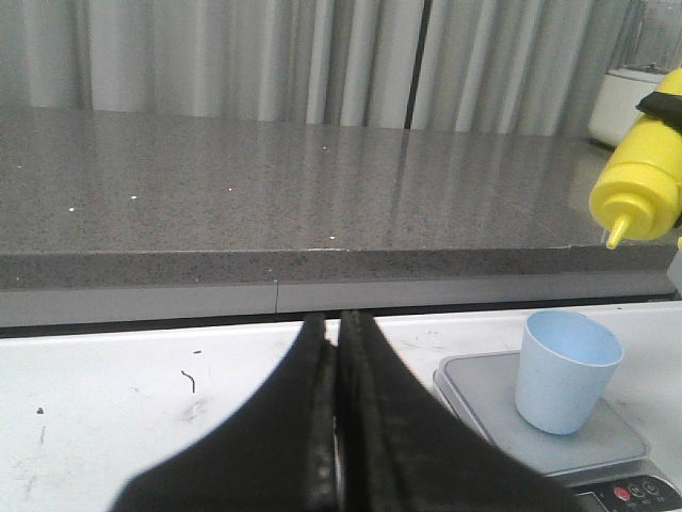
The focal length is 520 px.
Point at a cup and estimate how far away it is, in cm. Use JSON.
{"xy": [569, 360], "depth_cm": 39.8}
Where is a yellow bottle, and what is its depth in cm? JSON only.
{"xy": [635, 197], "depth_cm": 38.5}
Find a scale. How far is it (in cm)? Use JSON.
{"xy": [600, 461], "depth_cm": 41.8}
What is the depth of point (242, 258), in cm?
56.8
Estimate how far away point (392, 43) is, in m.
1.169
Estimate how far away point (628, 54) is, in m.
1.295
